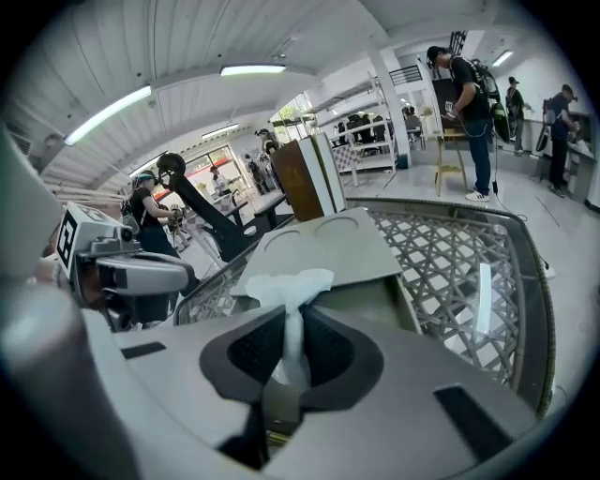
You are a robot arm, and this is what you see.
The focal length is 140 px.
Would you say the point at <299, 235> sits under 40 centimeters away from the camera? yes
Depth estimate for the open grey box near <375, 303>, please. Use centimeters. approx. 15.9 centimeters
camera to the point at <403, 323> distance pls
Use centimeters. approx. 11.7 centimeters
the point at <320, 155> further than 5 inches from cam yes
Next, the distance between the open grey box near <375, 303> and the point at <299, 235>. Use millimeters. approx. 173 millimeters
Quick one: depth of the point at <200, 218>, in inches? approx. 51.0 inches
